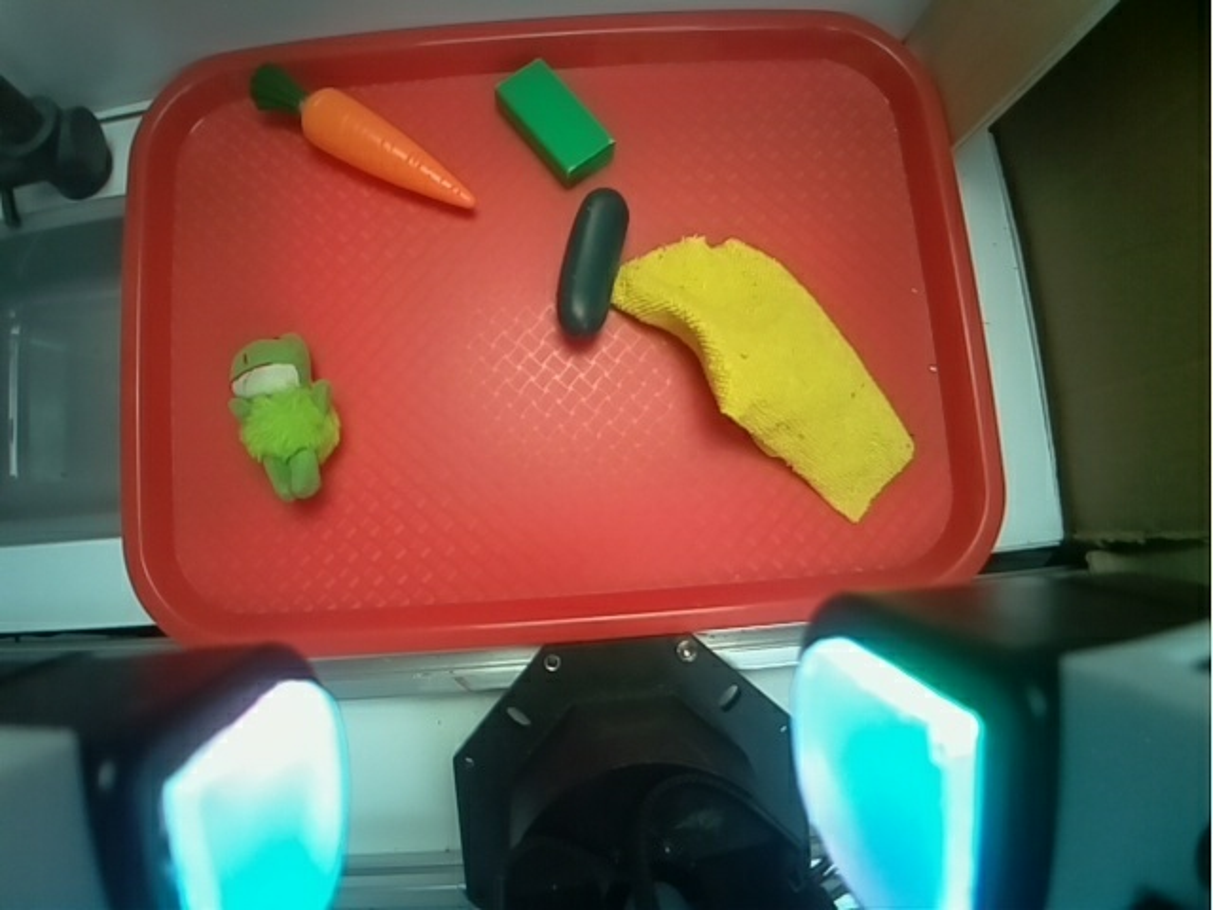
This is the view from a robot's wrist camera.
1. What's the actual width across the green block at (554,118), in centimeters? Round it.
I'd estimate 3 centimeters.
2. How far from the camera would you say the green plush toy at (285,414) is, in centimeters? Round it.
Maybe 26 centimeters.
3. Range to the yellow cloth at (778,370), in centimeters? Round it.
26 centimeters from the camera.
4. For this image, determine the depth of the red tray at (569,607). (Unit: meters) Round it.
It's about 0.27 meters away.
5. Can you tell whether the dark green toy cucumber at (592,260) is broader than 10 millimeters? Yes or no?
Yes
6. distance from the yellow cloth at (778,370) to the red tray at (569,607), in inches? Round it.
About 5 inches, straight-line.
